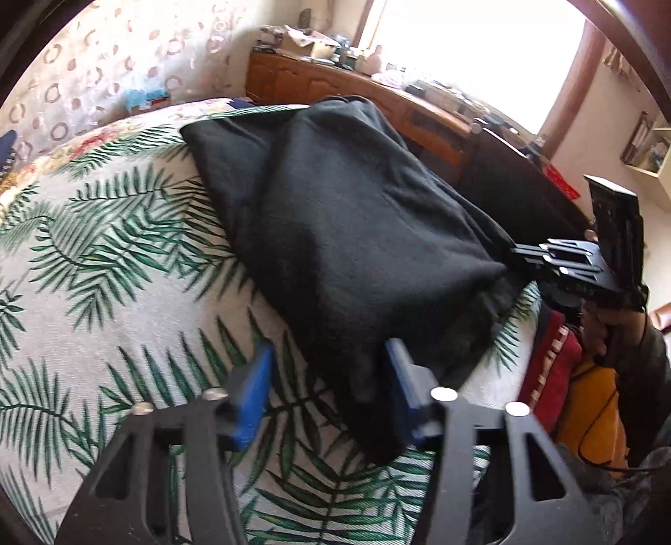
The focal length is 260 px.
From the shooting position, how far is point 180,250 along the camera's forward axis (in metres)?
0.146

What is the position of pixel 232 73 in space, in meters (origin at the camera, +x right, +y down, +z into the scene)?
(-0.757, -1.627, 1.427)

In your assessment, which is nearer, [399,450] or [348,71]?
[399,450]

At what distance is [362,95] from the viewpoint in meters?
1.083

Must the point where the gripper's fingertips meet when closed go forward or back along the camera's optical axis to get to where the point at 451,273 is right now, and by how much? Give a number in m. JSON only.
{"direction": "forward", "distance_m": 0.022}

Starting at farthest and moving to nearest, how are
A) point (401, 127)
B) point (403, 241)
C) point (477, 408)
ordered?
point (401, 127)
point (403, 241)
point (477, 408)

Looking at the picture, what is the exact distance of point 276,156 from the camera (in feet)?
0.610

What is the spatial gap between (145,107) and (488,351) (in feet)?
6.273

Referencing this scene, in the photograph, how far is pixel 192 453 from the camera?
49mm

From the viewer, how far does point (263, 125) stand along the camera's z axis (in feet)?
0.760

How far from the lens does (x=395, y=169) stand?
0.200m

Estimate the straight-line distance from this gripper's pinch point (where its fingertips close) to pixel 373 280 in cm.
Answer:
4.3

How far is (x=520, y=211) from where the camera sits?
531mm

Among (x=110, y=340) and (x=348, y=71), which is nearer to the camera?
(x=110, y=340)

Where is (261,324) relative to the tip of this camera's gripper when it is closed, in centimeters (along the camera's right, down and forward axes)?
(-3.6, -1.3, 0.4)

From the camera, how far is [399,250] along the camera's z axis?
154 mm

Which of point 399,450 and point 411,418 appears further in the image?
point 399,450

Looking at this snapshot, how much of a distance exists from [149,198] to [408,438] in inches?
8.96

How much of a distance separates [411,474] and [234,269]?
0.154 metres

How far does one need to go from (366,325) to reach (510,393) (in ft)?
0.397

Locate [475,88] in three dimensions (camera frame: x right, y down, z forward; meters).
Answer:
(0.864, -1.151, 1.025)

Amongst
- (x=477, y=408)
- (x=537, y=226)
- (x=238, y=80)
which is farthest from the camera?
(x=238, y=80)

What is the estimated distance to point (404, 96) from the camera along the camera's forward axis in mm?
965

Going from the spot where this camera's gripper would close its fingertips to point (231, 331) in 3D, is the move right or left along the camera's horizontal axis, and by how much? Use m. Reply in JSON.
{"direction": "left", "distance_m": 0.051}

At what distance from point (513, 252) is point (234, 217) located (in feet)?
0.801

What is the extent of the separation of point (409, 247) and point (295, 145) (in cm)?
11.8

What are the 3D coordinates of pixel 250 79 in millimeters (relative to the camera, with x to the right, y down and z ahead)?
(-629, -1628, 1530)
